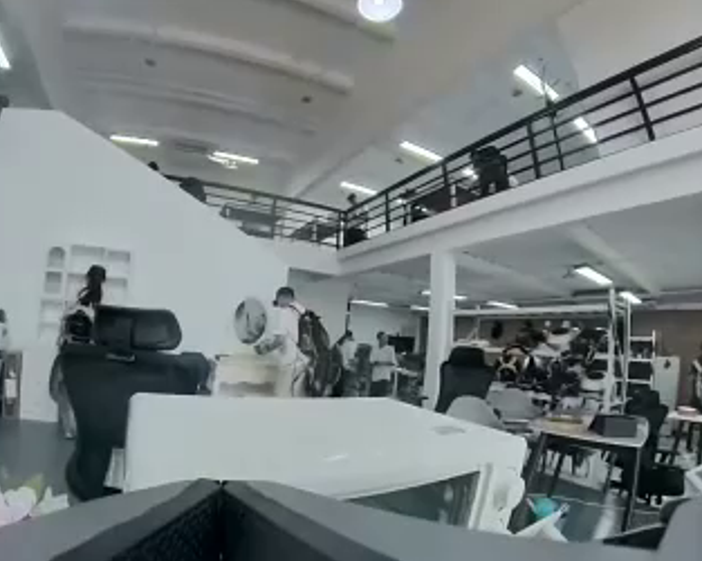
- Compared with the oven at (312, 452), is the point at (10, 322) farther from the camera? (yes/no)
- yes
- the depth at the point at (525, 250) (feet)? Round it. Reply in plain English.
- It's 17 ft away.
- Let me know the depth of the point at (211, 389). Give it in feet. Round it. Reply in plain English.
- It's roughly 12 ft from the lens.
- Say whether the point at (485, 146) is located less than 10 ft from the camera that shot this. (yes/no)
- no
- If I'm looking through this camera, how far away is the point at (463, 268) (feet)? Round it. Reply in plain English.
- About 20 ft.
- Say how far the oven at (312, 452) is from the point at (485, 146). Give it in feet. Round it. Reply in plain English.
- roughly 20 ft
